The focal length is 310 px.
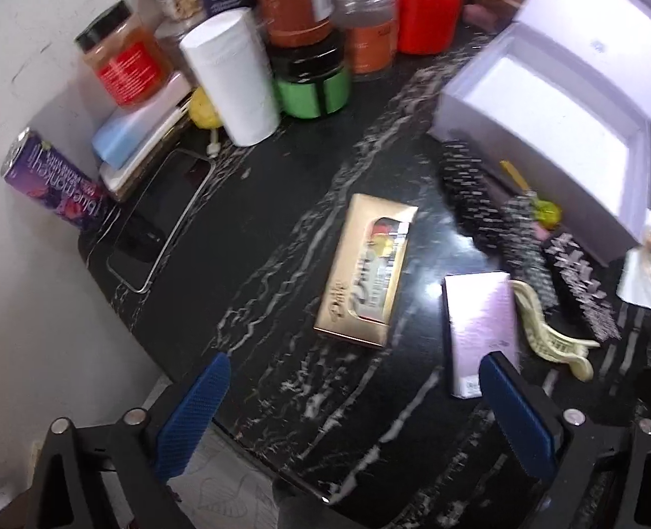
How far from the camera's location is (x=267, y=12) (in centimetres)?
18.2

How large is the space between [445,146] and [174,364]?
296mm

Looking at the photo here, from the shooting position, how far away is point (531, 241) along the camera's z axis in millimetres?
200

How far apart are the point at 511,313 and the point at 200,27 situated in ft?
1.057

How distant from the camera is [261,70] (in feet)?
0.718

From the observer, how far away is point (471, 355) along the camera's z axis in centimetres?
19.3

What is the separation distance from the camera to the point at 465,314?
0.201 metres

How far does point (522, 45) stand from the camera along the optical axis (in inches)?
10.34

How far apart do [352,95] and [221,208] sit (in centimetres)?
17.7

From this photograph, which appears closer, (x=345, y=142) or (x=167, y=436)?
(x=167, y=436)

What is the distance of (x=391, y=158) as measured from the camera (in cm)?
26.2

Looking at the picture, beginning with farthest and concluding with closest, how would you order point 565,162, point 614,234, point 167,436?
point 565,162
point 614,234
point 167,436

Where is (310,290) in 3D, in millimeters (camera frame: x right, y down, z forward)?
(-11, 20, 236)

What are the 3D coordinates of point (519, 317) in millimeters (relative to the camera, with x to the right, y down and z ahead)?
(155, 43, 209)

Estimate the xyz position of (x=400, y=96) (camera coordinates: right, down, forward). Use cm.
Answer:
(7.6, -17.8, 28.4)

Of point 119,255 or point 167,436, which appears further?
point 119,255

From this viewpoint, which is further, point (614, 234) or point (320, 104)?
point (320, 104)

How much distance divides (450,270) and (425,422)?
12.0 cm

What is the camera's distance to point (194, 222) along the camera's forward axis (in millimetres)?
266

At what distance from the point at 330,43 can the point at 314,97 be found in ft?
0.176

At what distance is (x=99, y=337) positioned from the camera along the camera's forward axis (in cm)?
40.0

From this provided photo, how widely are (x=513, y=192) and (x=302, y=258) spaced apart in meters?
0.202

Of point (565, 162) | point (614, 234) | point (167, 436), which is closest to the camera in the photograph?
point (167, 436)
